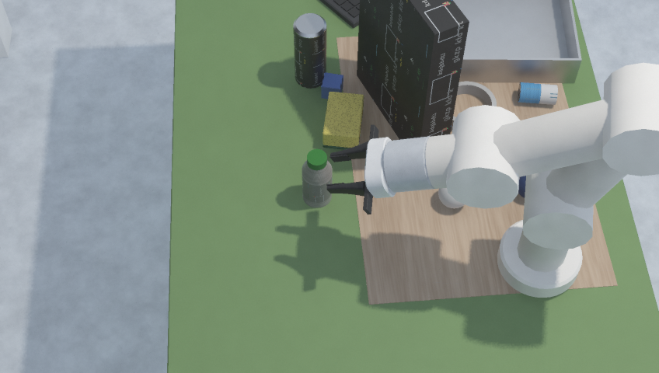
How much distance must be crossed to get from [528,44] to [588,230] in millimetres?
521

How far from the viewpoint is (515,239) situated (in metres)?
1.531

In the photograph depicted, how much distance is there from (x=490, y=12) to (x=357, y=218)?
1.618 feet

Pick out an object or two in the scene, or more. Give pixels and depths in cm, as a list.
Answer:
- box (412, 62): 150.0 cm
- block (331, 84): 169.9 cm

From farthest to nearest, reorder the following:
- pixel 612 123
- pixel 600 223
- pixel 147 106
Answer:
pixel 147 106 → pixel 600 223 → pixel 612 123

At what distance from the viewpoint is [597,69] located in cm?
274.2

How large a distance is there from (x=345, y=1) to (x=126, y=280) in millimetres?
921

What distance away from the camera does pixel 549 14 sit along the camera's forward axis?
1.828m

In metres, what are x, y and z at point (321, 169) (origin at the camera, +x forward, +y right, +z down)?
(1.531, -0.012, -0.026)

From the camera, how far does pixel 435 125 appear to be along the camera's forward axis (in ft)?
5.167

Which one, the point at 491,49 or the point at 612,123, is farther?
the point at 491,49

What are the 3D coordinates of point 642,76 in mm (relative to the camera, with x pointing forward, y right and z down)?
(1220, 370, -130)

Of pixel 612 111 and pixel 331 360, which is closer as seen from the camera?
pixel 612 111

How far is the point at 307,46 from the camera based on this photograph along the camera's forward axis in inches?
64.67

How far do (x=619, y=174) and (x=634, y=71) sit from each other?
13.4 centimetres

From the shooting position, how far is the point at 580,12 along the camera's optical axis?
285.6 centimetres

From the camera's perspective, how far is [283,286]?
1526 mm

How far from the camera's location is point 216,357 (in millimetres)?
1462
